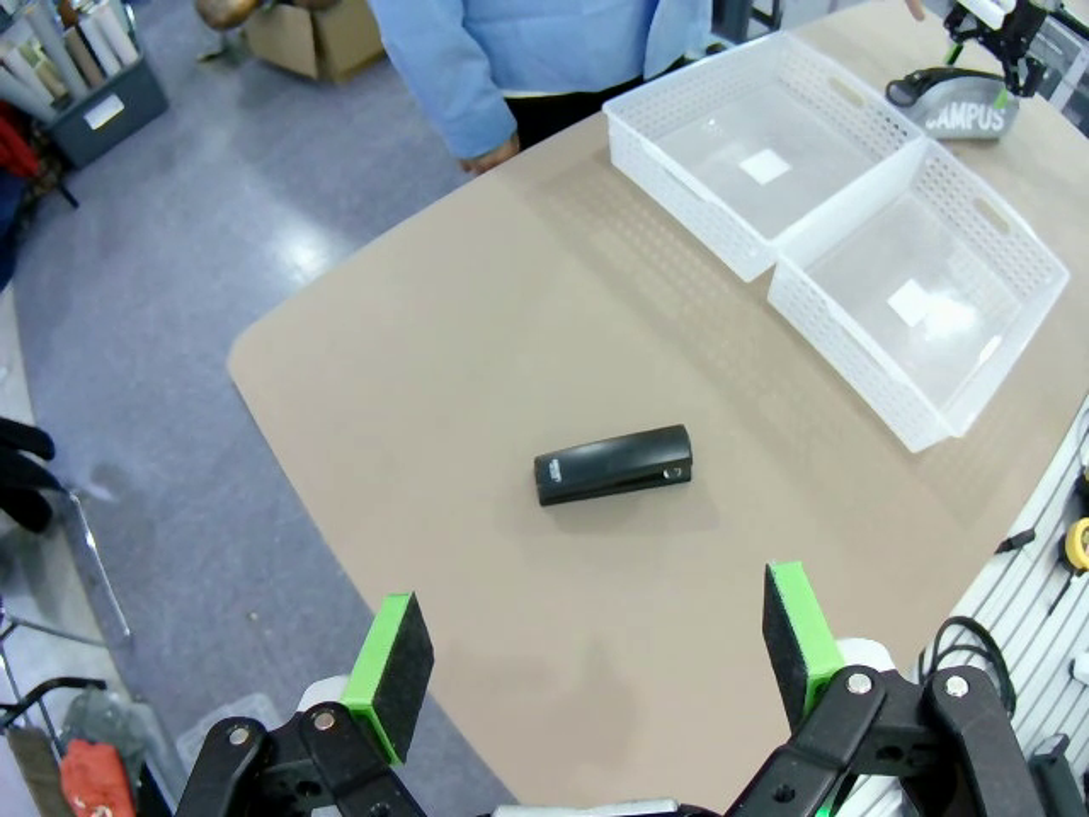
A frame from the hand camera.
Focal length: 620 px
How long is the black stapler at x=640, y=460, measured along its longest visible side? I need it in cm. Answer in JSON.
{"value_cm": 11.2}
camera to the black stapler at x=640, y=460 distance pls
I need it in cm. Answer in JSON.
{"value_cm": 43.3}
